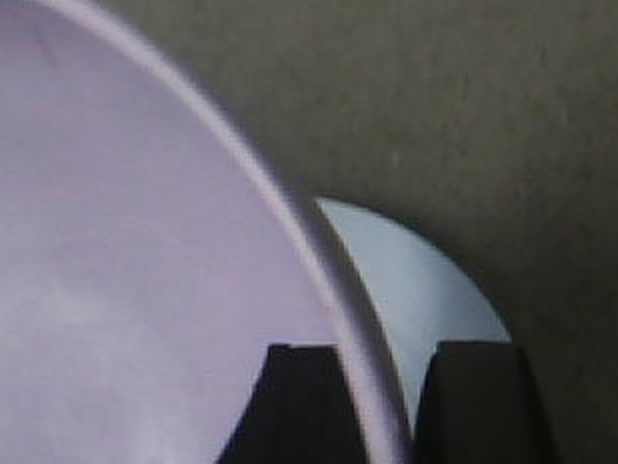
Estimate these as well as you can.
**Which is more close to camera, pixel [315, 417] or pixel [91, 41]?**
pixel [315, 417]

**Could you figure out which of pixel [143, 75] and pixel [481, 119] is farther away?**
pixel [481, 119]

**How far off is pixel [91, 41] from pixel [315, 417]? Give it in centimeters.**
5.7 cm

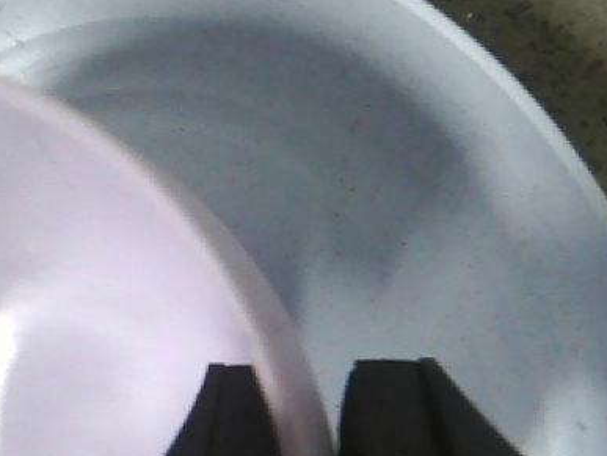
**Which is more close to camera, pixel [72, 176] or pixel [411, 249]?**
pixel [72, 176]

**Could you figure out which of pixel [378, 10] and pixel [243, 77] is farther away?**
pixel [243, 77]

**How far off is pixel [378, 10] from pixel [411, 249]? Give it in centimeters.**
4.9 cm

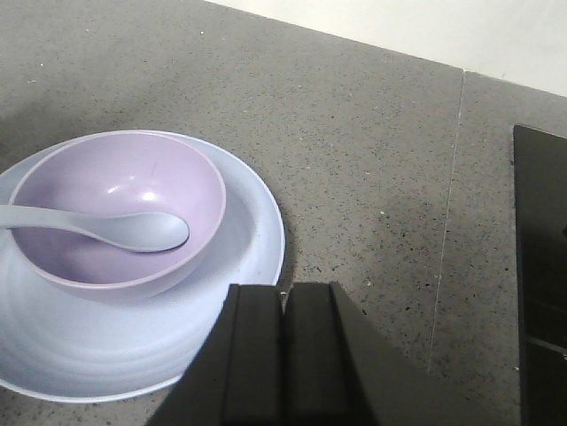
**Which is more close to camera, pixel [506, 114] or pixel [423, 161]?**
pixel [423, 161]

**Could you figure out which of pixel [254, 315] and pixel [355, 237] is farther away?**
pixel [355, 237]

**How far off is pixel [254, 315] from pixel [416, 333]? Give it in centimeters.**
25.3 cm

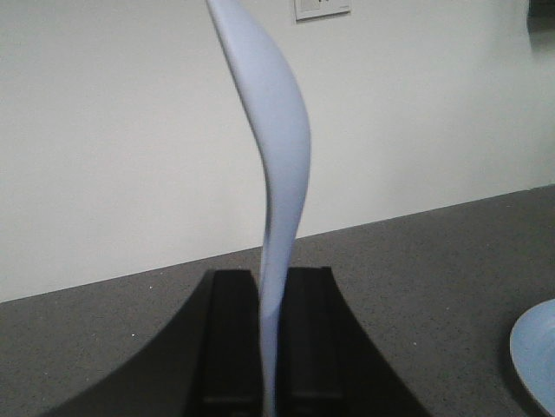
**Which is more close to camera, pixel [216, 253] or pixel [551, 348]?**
pixel [551, 348]

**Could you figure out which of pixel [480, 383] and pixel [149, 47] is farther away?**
pixel [149, 47]

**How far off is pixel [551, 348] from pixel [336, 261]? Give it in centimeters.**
30.4 cm

